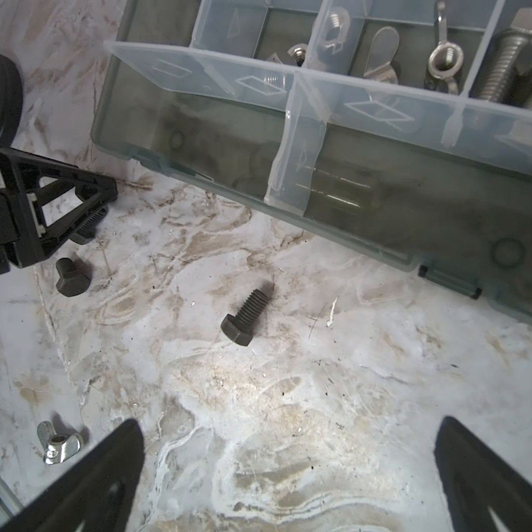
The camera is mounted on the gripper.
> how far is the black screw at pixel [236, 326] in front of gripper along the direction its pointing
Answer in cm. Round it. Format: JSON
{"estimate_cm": 10}
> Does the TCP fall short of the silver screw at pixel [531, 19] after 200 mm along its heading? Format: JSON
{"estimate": false}
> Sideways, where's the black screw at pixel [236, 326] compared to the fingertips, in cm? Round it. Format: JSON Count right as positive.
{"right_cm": -4}
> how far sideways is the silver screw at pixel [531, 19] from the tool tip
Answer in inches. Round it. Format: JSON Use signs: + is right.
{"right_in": 4}
